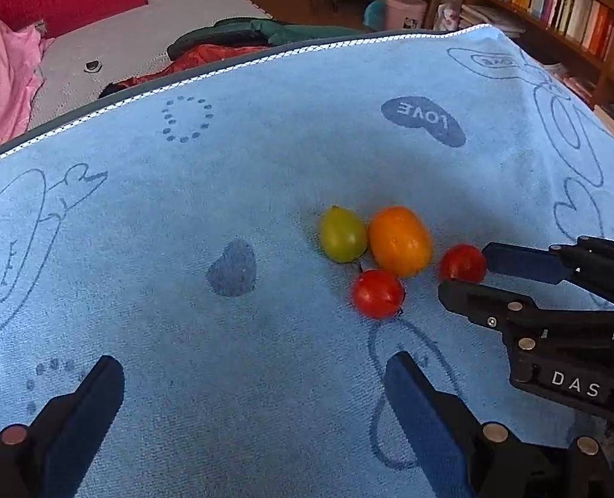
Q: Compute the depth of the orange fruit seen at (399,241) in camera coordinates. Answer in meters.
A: 0.196 meters
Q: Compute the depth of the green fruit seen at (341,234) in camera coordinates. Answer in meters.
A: 0.203 meters
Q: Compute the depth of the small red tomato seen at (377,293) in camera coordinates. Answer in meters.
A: 0.188 meters
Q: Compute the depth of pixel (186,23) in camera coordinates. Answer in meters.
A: 1.300 meters
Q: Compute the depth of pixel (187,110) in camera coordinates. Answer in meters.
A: 0.305 meters
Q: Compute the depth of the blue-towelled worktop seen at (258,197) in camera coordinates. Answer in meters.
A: 0.243 meters
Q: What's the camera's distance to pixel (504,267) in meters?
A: 0.202 meters
